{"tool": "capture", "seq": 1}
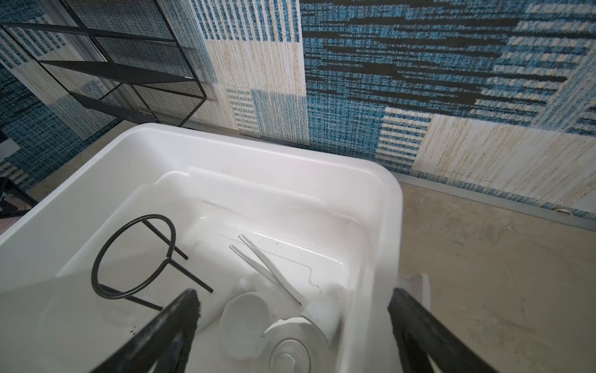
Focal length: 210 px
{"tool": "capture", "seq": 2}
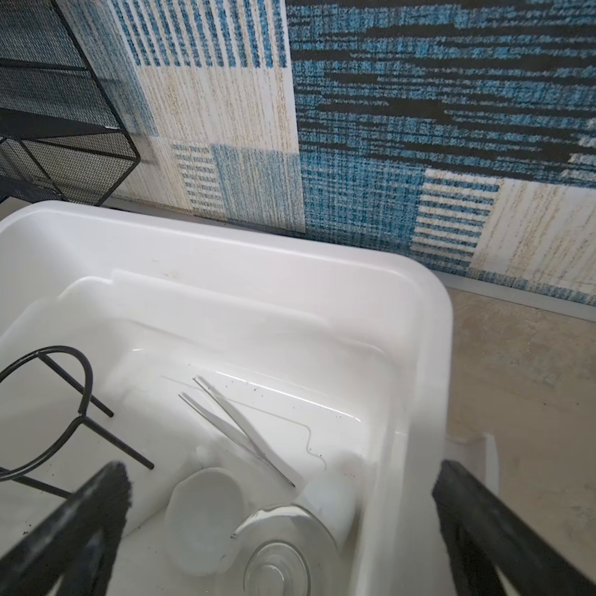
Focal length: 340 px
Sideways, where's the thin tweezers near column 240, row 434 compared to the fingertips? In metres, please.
left by 0.037

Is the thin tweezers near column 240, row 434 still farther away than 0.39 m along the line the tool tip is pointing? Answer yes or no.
No

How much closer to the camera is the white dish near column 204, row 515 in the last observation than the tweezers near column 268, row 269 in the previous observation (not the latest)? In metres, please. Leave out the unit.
0.056

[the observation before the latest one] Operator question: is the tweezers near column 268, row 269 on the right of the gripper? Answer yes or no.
No

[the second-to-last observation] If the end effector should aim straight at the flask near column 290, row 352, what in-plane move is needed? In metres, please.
left by 0.002, then down by 0.137

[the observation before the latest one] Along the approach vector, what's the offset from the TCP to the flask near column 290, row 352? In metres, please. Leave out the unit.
0.050

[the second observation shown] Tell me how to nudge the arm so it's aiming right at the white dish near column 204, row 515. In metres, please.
left by 0.057, then down by 0.167

